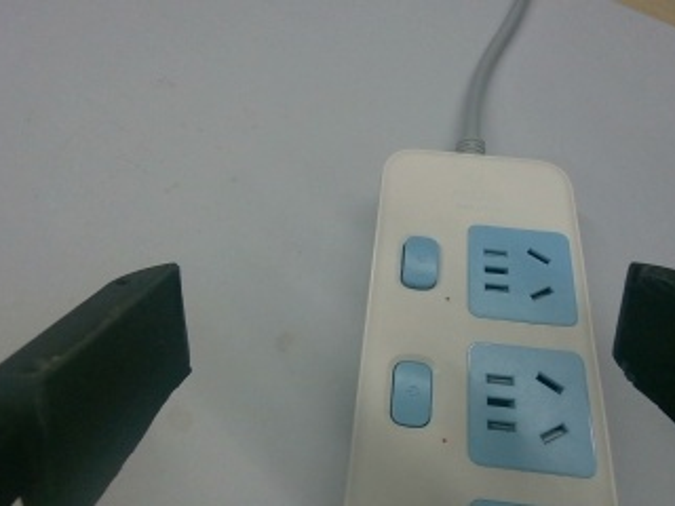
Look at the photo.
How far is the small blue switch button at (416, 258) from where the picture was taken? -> I'd say 5.9 inches.
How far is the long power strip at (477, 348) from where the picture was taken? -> I'd say 5.3 inches.
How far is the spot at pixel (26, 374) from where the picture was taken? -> I'd say 2.3 inches.
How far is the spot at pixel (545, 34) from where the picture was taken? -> I'd say 10.1 inches.
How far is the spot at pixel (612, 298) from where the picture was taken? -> I'd say 6.8 inches.
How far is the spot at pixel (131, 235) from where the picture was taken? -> I'd say 7.7 inches.
